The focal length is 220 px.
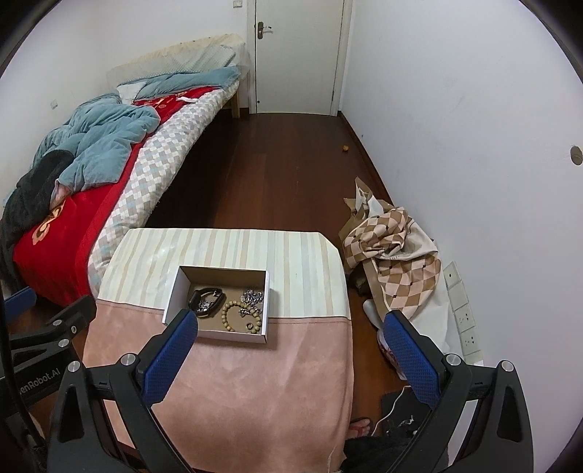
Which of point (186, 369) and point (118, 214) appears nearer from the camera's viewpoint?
point (186, 369)

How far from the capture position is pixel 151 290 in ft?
1.43

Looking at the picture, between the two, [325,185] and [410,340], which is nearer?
[410,340]

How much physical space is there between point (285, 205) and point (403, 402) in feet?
3.76

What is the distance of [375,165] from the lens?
55.44 inches

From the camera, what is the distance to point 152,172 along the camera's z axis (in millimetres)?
680

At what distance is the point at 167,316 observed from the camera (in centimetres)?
34.5

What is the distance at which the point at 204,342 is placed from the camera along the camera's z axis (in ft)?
1.26

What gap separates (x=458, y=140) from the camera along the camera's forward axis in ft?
1.95

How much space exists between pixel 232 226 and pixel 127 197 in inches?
24.30

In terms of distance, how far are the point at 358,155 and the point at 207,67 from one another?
160.7cm

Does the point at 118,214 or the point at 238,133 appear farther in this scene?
the point at 238,133

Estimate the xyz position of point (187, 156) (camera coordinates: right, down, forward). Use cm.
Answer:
(-81.3, -72.4, 154.8)

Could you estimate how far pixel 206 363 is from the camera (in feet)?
1.18

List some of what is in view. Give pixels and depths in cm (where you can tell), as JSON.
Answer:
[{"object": "black band bracelet", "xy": [206, 299]}, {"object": "wooden bead bracelet", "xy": [242, 317]}, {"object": "shallow cardboard box", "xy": [176, 291], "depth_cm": 38.4}, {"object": "cloth-covered table", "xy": [255, 382], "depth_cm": 34.8}, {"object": "closed white door", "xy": [299, 55], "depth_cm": 155.2}, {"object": "bed", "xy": [91, 175]}]

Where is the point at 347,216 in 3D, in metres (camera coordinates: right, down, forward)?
(0.326, -0.176, 1.238)

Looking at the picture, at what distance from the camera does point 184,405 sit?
0.30 meters

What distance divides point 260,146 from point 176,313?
1.57 metres
